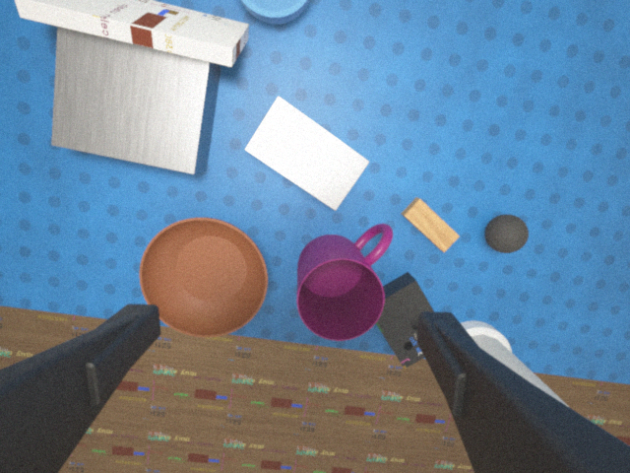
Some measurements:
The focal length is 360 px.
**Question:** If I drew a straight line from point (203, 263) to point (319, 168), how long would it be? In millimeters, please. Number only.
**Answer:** 167

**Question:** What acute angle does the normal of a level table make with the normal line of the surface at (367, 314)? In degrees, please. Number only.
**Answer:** 90

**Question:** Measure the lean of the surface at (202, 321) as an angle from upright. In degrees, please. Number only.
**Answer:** 36

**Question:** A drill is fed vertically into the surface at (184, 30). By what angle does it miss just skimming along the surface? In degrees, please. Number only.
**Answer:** 33

